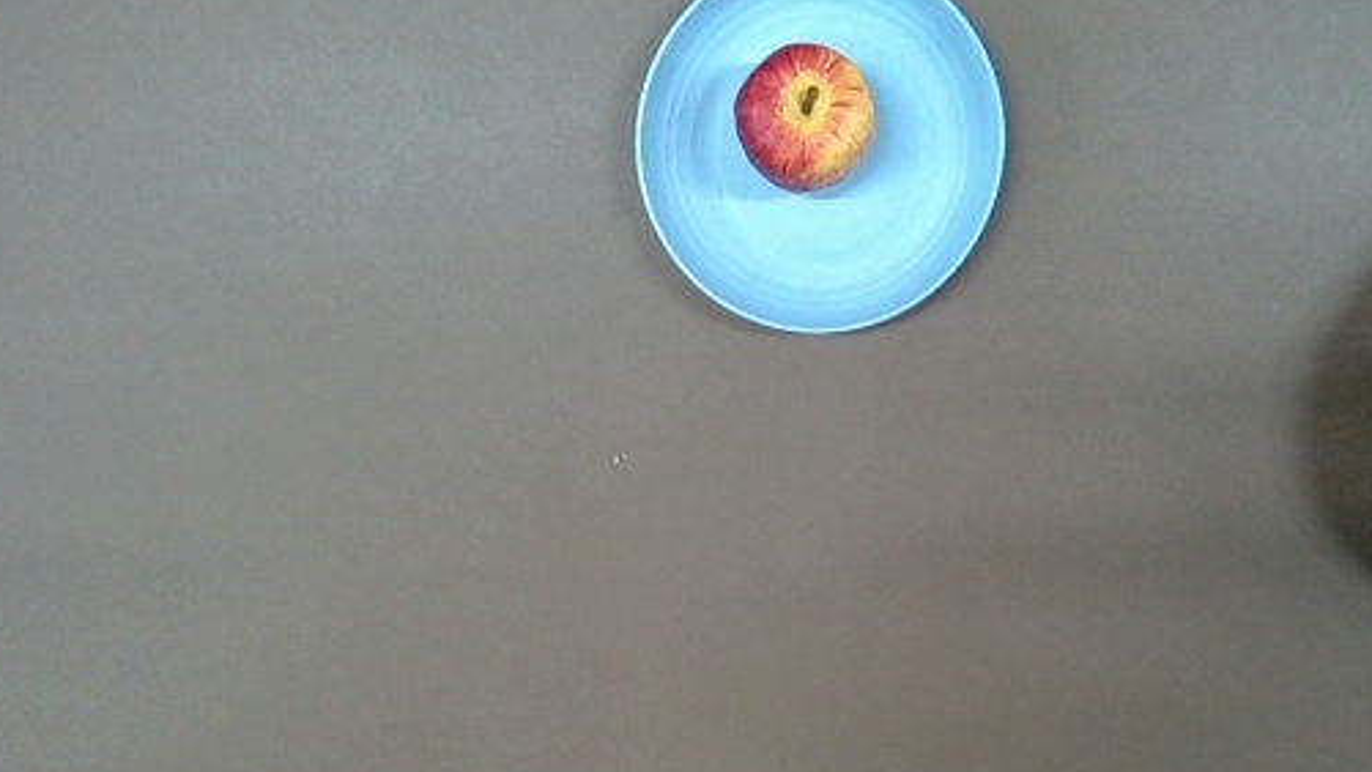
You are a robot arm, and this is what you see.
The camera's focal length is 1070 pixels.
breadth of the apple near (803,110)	70 millimetres
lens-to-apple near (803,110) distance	529 millimetres
